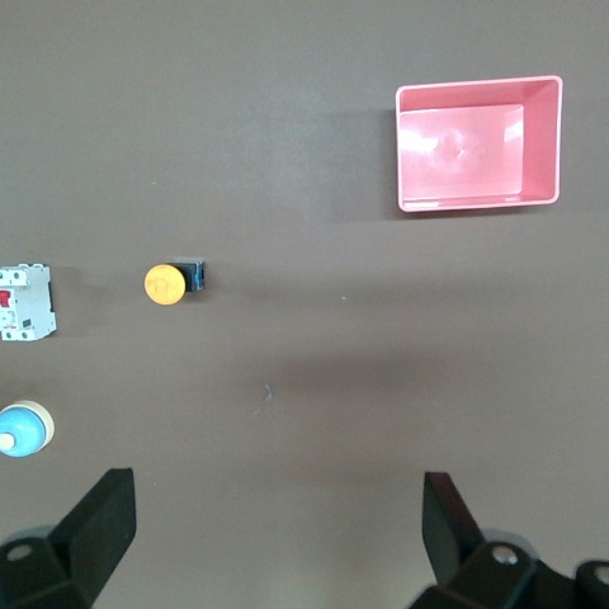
**Question:** teleop here, will the yellow button at pixel 165,284 fit between the pads at 2 cm open?
**Answer:** no

**Question:** Say the depth of the yellow button at pixel 165,284. I need it in centimetres.
**Answer:** Maybe 46.7 cm.

**Question:** How much distance separates the camera from the pink bin at pixel 478,140, in centimetres?
**Answer:** Its depth is about 50.0 cm.

